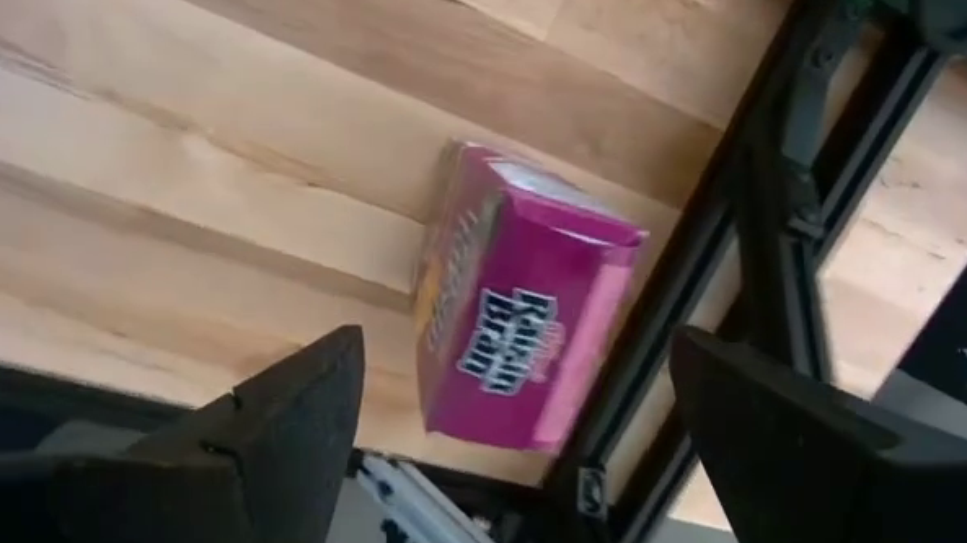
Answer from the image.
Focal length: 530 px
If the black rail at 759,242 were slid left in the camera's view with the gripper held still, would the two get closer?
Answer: yes
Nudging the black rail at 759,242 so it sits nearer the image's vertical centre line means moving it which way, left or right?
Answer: left
